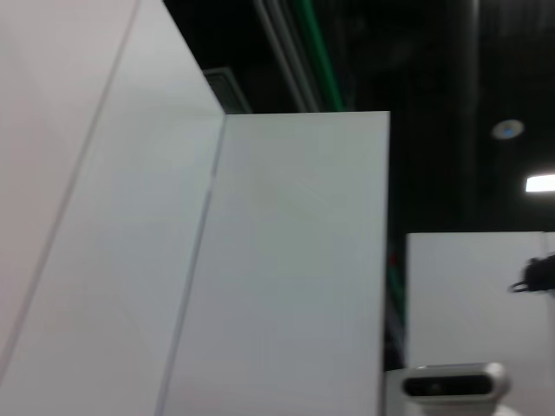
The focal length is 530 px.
[request] camera to the surface at [502, 90] distance pls
Write numbers in words.
[reply] Three hundred thirty-one centimetres.
[request] The surface at [404, 121] nearer to the lens than the surface at [261, 249]? Return a boolean.
[reply] False
[request] How far away from the viewer does the surface at [515, 95] sit? Write numbers in words.
[reply] Three hundred thirty-one centimetres.
[request] How distant is the surface at [261, 249] from the surface at [515, 95]? Write numbers in words.
[reply] Two hundred seventy-nine centimetres.
[request] Now find how far the surface at [502, 90] is from the surface at [404, 121]. Write numbers in words.
[reply] Sixty-four centimetres.
[request] In this picture, how far from the camera is the surface at [55, 44]? Write numbers in words.
[reply] Seventy-three centimetres.
